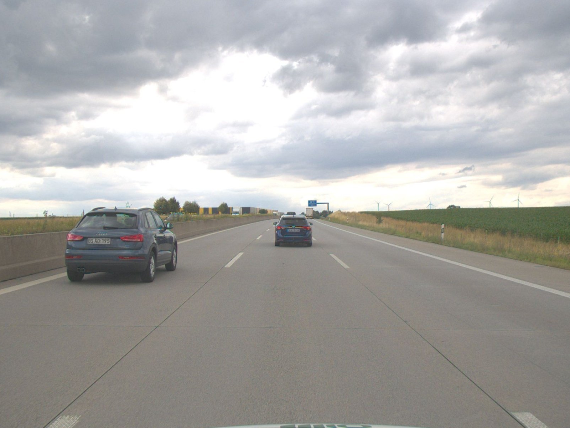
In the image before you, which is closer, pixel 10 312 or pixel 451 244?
pixel 10 312

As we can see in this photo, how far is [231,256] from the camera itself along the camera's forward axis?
2000cm

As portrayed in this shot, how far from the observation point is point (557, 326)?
801 cm

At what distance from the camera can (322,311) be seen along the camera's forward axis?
9.01m

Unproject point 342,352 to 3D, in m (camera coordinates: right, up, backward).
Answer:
(0.65, -1.47, -6.39)

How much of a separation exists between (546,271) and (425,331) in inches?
399

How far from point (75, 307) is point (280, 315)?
11.0 feet

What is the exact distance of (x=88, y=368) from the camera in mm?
5682

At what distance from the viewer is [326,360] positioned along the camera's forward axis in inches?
239

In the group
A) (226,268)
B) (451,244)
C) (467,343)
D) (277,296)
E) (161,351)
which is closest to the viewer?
(161,351)

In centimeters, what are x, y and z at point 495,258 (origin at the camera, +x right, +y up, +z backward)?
(755, -153, -2048)

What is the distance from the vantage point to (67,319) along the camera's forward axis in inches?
326

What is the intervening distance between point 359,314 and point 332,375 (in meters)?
3.38

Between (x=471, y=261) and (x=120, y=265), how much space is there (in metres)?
13.2

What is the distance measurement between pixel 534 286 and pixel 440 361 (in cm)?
753

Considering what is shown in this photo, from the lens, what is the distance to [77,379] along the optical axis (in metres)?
5.31

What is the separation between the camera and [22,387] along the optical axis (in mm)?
4969

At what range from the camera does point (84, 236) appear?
9.79 m

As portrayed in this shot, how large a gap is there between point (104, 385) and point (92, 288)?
6.78 metres

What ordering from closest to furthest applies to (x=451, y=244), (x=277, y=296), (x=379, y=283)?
1. (x=277, y=296)
2. (x=379, y=283)
3. (x=451, y=244)

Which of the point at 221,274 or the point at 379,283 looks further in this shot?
the point at 221,274

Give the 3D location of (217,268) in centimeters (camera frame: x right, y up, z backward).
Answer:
(-188, -144, -1611)

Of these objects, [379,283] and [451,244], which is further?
[451,244]
